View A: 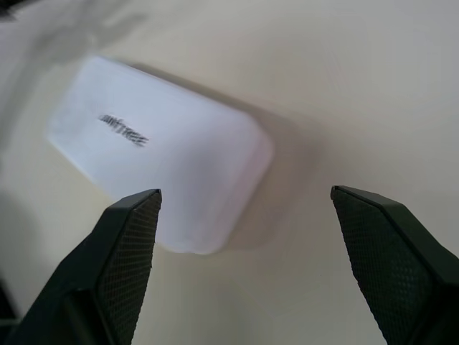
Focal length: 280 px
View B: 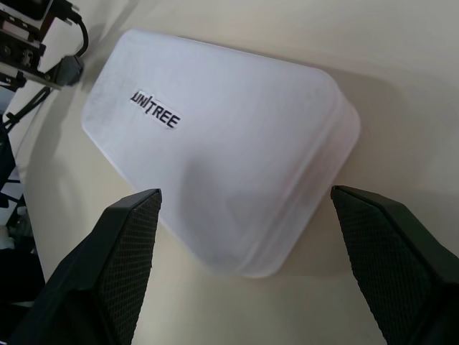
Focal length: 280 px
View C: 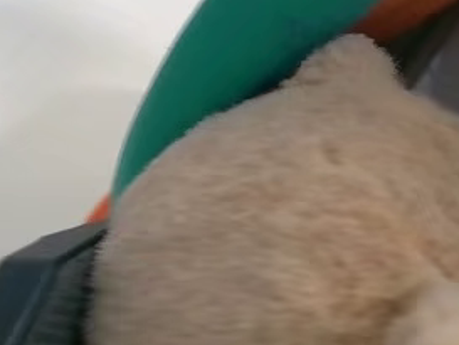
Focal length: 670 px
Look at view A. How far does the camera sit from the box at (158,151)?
15.8 centimeters.
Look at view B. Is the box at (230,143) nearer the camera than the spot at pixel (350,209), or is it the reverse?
That's the spot at pixel (350,209).
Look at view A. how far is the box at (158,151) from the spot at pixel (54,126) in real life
Looks like 11.6 centimeters.
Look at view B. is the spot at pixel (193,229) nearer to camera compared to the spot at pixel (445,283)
No.
